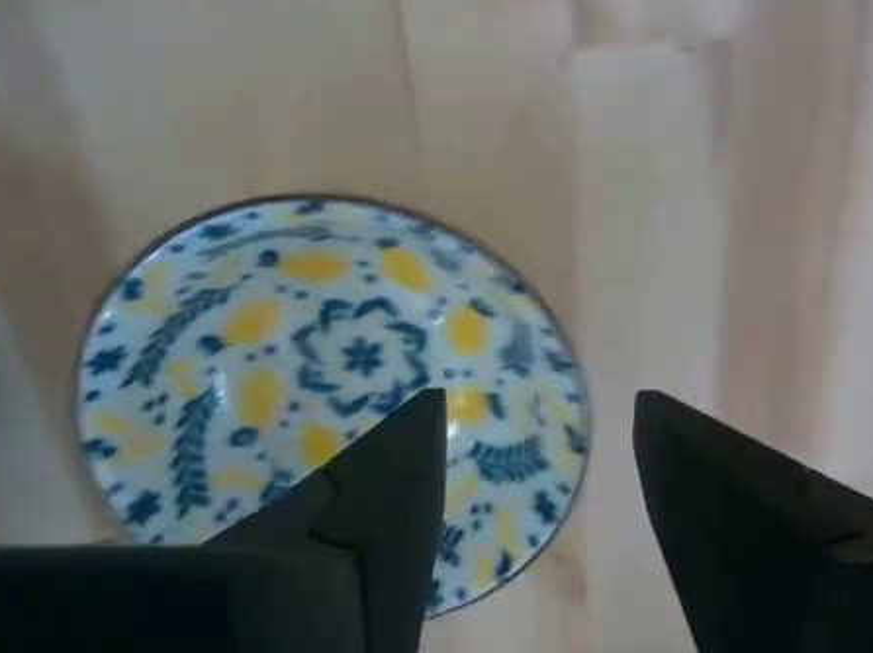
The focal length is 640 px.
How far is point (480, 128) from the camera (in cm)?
17.4
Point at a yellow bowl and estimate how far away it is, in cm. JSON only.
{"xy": [331, 409], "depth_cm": 19.2}
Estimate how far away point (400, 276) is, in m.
0.18
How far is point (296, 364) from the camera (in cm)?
18.5
